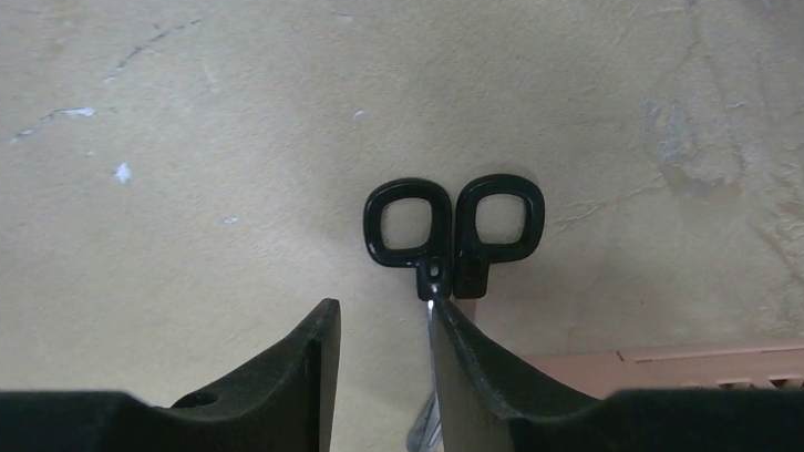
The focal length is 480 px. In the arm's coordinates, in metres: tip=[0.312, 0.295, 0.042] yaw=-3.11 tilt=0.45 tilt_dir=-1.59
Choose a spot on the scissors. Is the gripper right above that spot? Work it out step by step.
Scissors: pixel (452, 259)
Spot straight below the gripper: (384, 264)
Gap right in the image ≈ 0.025 m
Gap up in the image ≈ 0.000 m
Image right, in the arm's axes = (cos(yaw), sin(yaw)) = (cos(-3.11), sin(-3.11)) = (-1.000, -0.032)
Image up, in the arm's axes = (-sin(yaw), cos(yaw)) = (0.032, -1.000)
Move = gap right × image right + gap up × image up = 0.025 × (-1.000, -0.032) + 0.000 × (0.032, -1.000) = (-0.025, -0.001) m
Target = tip + move = (0.312, 0.295) + (-0.025, -0.001) = (0.287, 0.294) m
Distance to move = √((-0.025)² + (-0.001)²) = 0.025 m
Lined up (within 0.02 m)? 0.025 ≥ 0.02, so no
